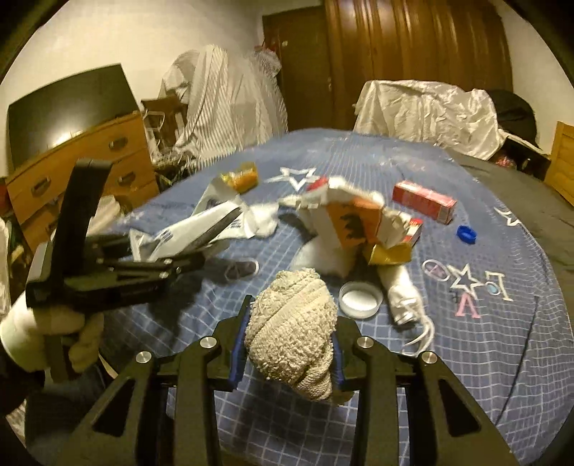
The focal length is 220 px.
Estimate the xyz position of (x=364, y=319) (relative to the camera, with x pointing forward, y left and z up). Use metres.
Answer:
(0.180, -0.069, -0.065)

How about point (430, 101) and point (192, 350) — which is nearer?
point (192, 350)

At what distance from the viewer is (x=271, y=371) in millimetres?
81

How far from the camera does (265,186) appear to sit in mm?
453

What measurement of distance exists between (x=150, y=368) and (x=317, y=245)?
19.2cm

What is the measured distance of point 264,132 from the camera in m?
1.67

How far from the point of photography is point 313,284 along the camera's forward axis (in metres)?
0.10

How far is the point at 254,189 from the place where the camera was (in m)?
0.45

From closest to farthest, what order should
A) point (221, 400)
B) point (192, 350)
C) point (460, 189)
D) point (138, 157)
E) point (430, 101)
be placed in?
1. point (192, 350)
2. point (221, 400)
3. point (460, 189)
4. point (138, 157)
5. point (430, 101)

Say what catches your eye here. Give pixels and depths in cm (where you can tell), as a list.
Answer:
- red box (423,200): 33.9 cm
- white lid (360,299): 19.8 cm
- blue cap (466,235): 26.9 cm
- dresser (60,170)
- beige rolled cloth wad (292,322): 8.6 cm

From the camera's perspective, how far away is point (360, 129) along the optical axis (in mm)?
1321

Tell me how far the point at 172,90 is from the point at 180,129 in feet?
1.15

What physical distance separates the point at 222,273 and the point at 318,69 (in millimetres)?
2721

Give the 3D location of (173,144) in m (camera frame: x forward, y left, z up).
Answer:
(1.261, 0.773, 0.697)

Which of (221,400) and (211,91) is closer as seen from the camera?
(221,400)

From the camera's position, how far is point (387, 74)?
1.36m

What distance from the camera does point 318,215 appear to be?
196mm

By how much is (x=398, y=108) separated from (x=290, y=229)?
1472 mm
